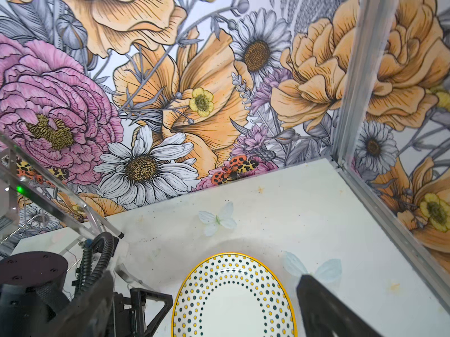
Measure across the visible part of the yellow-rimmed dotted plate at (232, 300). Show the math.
True size ≈ 20.5 cm
Edges: (177, 294), (287, 294)
Size in the image = 287 − 177 = 110 px
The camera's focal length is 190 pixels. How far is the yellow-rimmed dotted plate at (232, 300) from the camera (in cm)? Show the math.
Depth = focal length × true size ÷ size in the image = 190 × 20.5 ÷ 110 = 35.4 cm
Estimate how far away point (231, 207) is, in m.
0.543
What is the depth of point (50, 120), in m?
0.449
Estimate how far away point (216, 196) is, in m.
0.587
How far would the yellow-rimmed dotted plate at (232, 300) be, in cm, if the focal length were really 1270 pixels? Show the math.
Depth = focal length × true size ÷ size in the image = 1270 × 20.5 ÷ 110 = 236.7 cm
